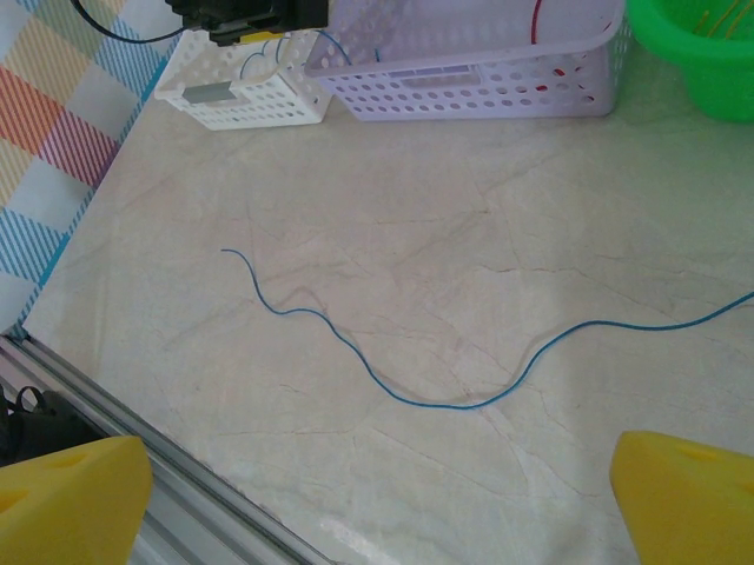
> Sorting detections by x ascending, would the bright green basket at (700,41) come after or before an object sitting exactly at the image centre?
after
> If you stood opposite the camera facing the lens, which side is the bright green basket at (700,41) on, left or right?
left
